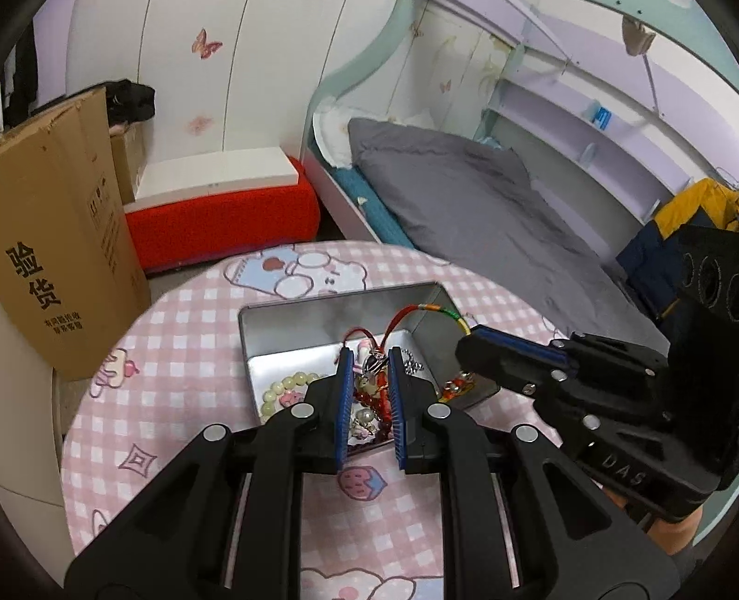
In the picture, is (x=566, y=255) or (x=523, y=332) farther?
(x=566, y=255)

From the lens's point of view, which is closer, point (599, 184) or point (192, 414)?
point (192, 414)

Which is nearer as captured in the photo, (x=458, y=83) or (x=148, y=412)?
(x=148, y=412)

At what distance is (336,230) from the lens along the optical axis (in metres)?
1.29

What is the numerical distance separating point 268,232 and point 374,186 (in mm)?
456

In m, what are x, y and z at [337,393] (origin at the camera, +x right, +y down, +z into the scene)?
(-0.011, 0.031, 0.093)

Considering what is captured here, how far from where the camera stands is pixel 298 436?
7.3 cm

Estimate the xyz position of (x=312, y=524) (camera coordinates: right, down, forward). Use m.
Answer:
(-0.036, 0.143, 0.139)

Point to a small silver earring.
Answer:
(375, 365)

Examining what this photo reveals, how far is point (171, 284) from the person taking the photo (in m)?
0.97

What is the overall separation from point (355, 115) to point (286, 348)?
1.24m

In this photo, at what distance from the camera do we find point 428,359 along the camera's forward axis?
0.779ft

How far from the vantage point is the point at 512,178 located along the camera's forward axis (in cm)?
128.3

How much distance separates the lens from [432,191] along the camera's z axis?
91.5cm

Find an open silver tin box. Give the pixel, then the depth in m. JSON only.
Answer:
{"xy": [285, 337], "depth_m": 0.195}

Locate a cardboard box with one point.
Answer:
(57, 258)

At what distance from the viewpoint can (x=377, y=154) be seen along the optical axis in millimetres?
976

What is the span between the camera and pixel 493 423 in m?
0.22

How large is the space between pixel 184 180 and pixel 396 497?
1.11m

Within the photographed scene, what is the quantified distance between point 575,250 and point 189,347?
1.28 meters
